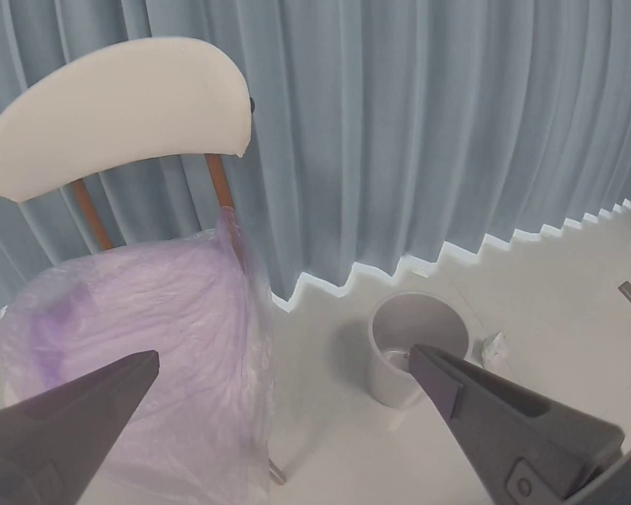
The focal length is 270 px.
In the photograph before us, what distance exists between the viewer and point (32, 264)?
593 millimetres

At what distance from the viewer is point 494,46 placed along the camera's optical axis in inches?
23.14

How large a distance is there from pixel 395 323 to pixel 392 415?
0.781 feet

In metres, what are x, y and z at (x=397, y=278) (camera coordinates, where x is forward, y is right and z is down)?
(0.997, 0.303, 0.100)

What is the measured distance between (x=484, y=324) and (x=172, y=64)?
105.2 cm

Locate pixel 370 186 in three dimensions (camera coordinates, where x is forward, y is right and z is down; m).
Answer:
(0.804, 0.169, -0.195)

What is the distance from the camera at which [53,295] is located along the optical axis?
28.1cm

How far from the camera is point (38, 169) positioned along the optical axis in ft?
0.966

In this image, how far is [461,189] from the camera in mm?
911

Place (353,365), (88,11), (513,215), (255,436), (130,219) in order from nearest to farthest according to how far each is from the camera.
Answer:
(255,436) < (88,11) < (130,219) < (353,365) < (513,215)

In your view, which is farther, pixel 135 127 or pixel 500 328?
pixel 500 328

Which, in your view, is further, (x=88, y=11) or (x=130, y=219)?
(x=130, y=219)

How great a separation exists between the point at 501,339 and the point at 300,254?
0.670 m

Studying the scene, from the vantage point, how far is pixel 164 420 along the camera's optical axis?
0.780 feet

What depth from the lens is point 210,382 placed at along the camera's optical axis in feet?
0.918

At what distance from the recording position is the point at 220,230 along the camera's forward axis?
0.458m

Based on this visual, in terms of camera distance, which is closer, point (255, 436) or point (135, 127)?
point (255, 436)

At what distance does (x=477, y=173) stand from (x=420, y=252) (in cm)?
34.6

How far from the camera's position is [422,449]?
57.3 centimetres

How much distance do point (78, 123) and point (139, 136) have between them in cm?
11.2

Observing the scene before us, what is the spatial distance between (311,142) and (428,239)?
556mm

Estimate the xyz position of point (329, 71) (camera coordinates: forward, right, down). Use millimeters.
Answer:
(523, 40, -398)

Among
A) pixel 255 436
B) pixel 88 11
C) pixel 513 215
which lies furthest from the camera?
pixel 513 215
